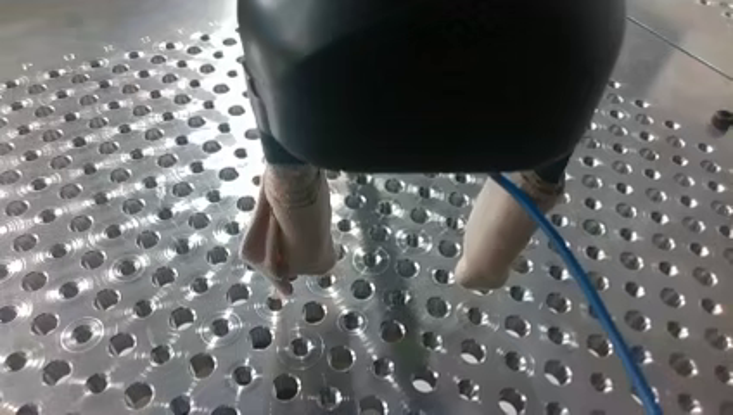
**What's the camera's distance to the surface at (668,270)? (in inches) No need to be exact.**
It's about 8 inches away.

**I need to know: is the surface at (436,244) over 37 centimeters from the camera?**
No

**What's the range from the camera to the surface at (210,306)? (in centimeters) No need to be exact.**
I'd estimate 18 centimeters.

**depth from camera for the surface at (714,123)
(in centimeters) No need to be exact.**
27 centimeters from the camera.

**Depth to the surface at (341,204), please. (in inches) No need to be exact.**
Approximately 9 inches.

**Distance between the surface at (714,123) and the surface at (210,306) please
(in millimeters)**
It comes to 261 millimeters.

